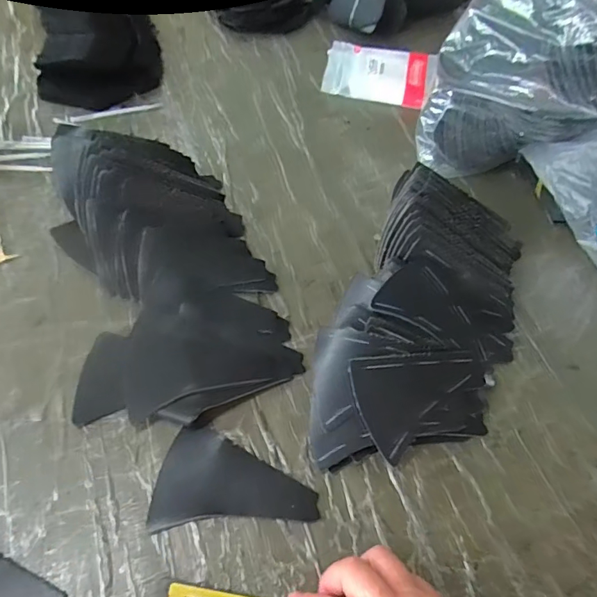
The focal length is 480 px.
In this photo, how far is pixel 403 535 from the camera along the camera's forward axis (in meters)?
0.358

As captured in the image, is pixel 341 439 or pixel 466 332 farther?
pixel 466 332

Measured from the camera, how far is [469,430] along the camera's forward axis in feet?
1.337

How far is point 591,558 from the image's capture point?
36.0 cm

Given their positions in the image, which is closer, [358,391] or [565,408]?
[358,391]

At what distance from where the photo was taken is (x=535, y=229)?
0.542m

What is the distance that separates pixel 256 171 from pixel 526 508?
0.434m

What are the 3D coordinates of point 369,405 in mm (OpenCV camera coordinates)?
(56, 86, 380)

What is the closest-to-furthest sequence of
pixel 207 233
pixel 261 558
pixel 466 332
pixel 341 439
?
pixel 261 558
pixel 341 439
pixel 466 332
pixel 207 233

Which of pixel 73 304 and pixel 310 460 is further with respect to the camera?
pixel 73 304

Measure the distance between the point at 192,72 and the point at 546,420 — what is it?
60.1cm

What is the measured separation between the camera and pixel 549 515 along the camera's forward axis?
1.235 feet

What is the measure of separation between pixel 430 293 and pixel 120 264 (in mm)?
296

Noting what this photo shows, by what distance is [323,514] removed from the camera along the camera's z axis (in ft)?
1.190

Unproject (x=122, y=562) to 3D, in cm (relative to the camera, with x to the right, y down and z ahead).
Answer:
(-12.4, 18.5, 33.3)

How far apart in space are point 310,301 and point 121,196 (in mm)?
210

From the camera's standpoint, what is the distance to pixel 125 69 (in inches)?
23.45

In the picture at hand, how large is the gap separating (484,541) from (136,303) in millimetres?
356

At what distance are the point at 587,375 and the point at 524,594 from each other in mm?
209

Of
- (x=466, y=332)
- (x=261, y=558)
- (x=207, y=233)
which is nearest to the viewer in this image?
(x=261, y=558)

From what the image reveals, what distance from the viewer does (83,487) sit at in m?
0.359

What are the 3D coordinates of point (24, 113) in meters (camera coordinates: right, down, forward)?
(-0.331, -0.224, 0.575)

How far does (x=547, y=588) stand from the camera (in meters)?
0.346
